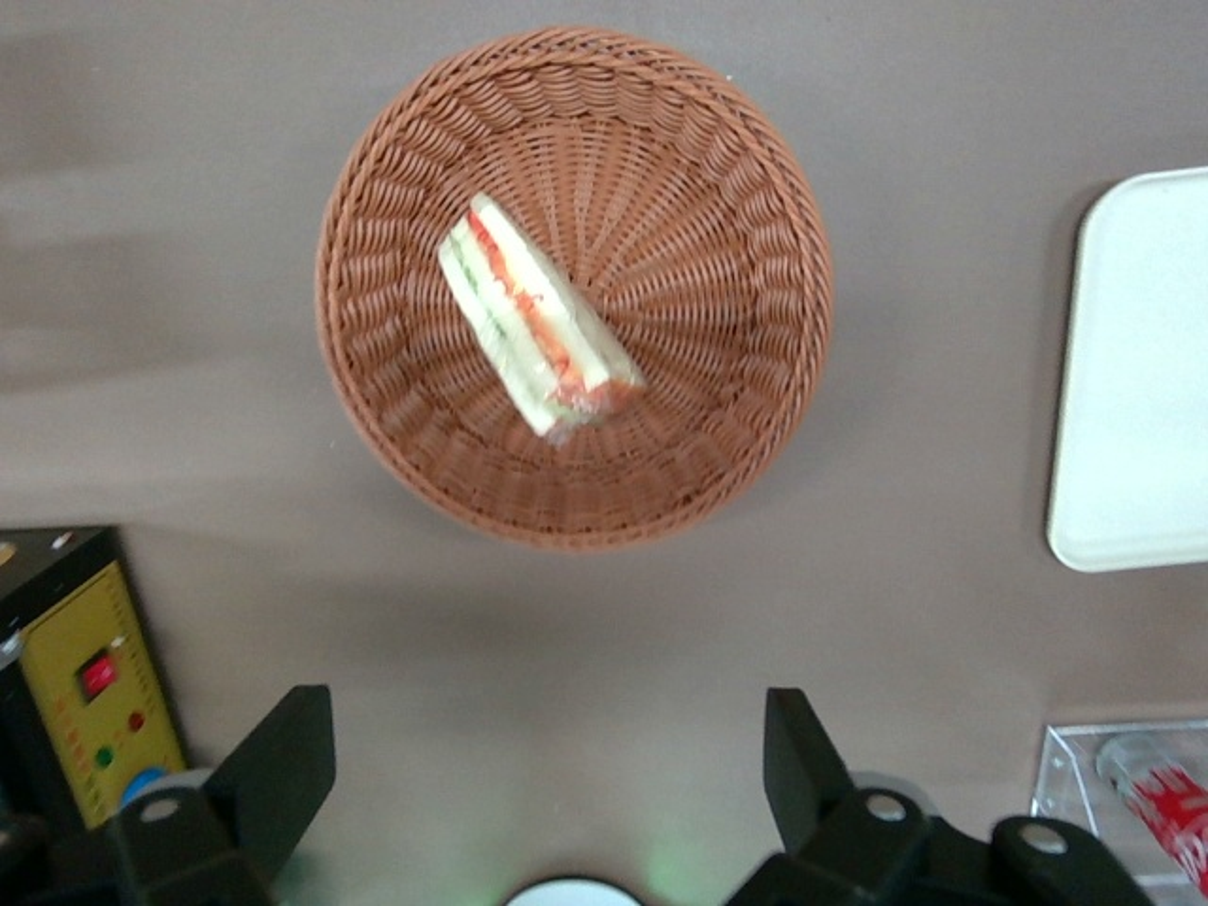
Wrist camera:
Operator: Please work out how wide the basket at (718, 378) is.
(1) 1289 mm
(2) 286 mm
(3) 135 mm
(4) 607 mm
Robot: 2
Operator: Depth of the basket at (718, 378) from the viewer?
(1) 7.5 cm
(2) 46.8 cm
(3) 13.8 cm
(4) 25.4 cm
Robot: 2
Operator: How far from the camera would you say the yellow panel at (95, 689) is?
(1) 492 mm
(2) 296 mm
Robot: 1
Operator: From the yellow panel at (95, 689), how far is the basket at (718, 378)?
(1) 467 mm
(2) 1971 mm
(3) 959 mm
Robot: 1
